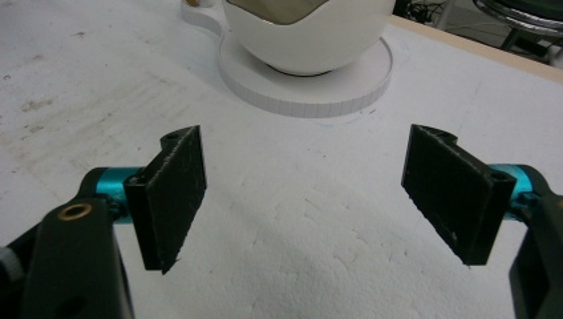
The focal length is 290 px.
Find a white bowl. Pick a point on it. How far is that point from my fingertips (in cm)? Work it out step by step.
Where the fingertips would meet: pixel (303, 176), depth ≈ 11.2 cm
White bowl: pixel (307, 43), depth ≈ 20.0 cm
Forward = object depth - fingertip depth = 20.0 - 11.2 = 8.8 cm
Right of the fingertips ≈ 0.9 cm
Down from the fingertips ≈ -8.7 cm
Total distance = √(forward² + right² + down²) = √(8.8² + 0.9² + (-8.7)²) = 12.4 cm
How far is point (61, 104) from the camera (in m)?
0.235
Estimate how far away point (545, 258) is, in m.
0.063
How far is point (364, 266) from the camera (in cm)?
16.0
